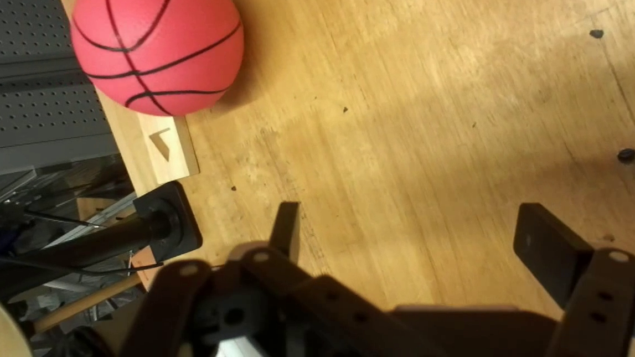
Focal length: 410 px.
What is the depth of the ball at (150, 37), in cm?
28.5
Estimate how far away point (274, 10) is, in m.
0.325
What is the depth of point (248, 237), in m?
0.384
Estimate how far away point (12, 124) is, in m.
0.894
